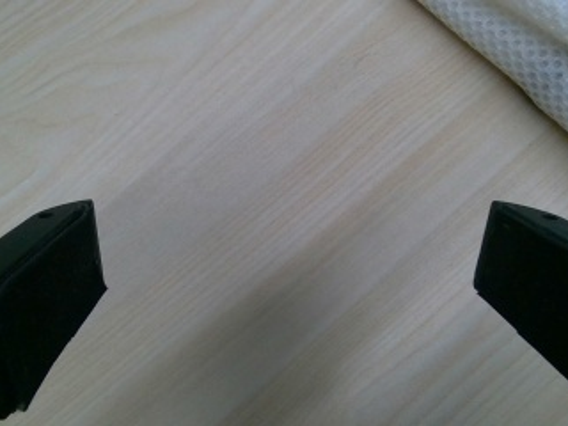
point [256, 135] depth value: 6.4 inches
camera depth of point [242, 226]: 6.1 inches
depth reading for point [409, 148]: 6.4 inches
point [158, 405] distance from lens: 5.5 inches
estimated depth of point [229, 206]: 6.1 inches
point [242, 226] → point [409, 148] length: 3.0 inches
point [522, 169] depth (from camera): 6.4 inches
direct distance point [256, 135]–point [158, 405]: 4.4 inches
